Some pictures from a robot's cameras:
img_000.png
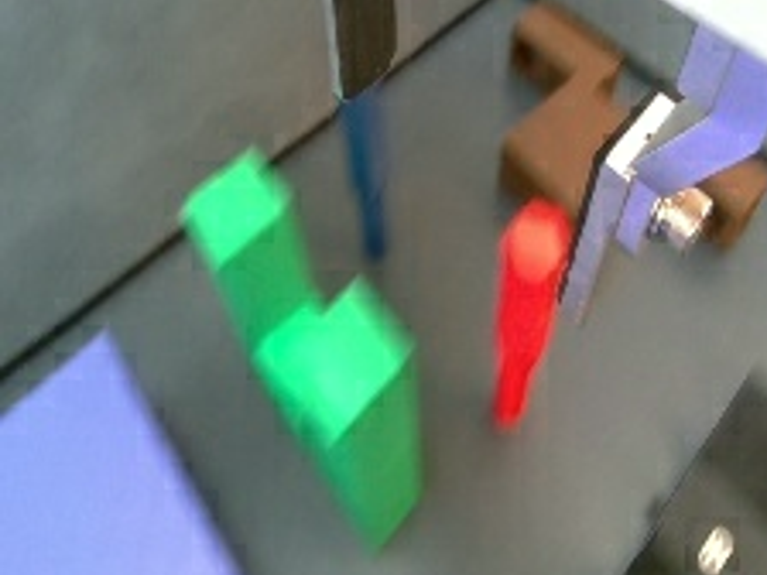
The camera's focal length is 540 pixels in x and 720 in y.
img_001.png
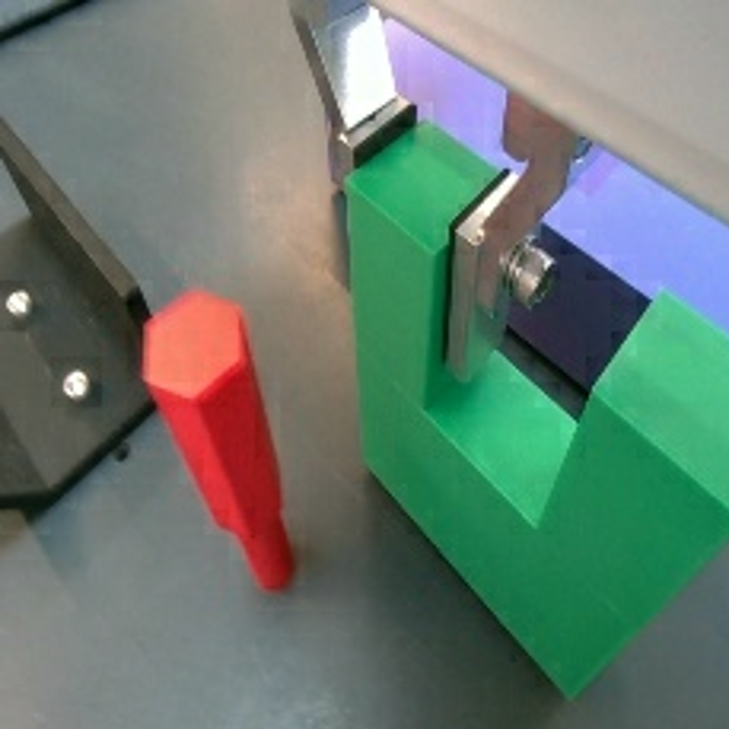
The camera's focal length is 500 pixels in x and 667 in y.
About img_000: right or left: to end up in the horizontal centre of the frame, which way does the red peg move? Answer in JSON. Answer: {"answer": "left"}
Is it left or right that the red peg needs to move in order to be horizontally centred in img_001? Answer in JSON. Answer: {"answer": "right"}
